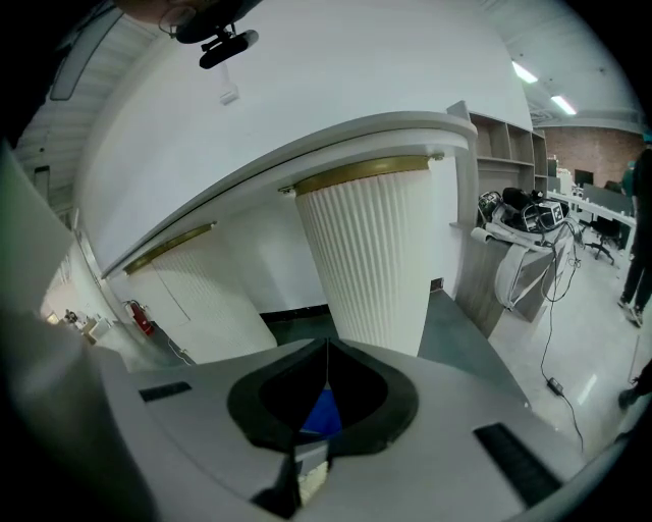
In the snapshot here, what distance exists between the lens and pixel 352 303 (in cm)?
30.7

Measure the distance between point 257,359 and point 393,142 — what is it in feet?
0.624

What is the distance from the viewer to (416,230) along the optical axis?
214mm

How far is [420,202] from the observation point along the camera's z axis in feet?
0.646

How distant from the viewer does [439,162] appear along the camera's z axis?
0.560 metres

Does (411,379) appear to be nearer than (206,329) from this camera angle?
Yes

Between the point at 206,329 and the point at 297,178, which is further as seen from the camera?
the point at 206,329

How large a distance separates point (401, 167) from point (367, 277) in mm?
178

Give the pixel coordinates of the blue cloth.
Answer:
(323, 412)

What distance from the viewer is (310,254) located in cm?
77.0

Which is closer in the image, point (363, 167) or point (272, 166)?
point (272, 166)

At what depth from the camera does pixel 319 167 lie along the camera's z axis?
0.157 meters

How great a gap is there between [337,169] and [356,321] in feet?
1.001

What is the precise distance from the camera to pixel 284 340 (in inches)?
33.05

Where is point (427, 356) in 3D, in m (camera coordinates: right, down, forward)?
(0.437, 0.412, 0.535)

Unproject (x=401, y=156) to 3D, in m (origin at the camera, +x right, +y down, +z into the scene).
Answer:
(0.098, -0.137, 0.166)

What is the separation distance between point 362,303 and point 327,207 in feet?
0.638

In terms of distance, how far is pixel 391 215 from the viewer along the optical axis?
203 millimetres
